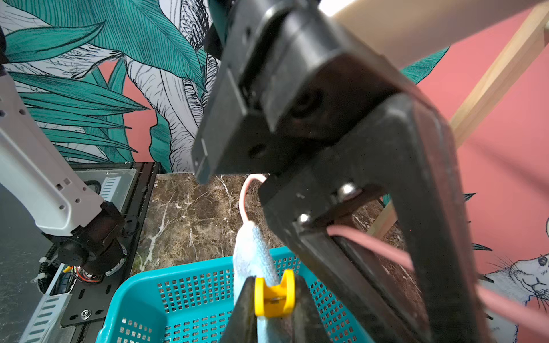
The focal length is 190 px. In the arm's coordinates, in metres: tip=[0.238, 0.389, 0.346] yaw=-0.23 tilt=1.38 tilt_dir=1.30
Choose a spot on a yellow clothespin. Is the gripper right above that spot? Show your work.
Yellow clothespin: at (274, 297)
Spot straight below the gripper: (273, 286)
Gap right in the image ≈ -0.001 m
Gap up in the image ≈ -0.008 m
Image right, in the arm's axes = (cos(yaw), sin(yaw)) = (cos(-0.23), sin(-0.23)) = (0.974, -0.228)
Image up, in the arm's axes = (-sin(yaw), cos(yaw)) = (0.228, 0.974)
Move = gap right * image right + gap up * image up = -0.001 * (0.974, -0.228) + (-0.008) * (0.228, 0.974) = (-0.003, -0.008) m
New position = tip + move = (0.238, 0.389) + (-0.003, -0.008) = (0.235, 0.381) m
Distance to move = sqrt((-0.003)^2 + (-0.008)^2) = 0.009 m
Lined up (within 0.02 m)? 0.009 < 0.02, so yes
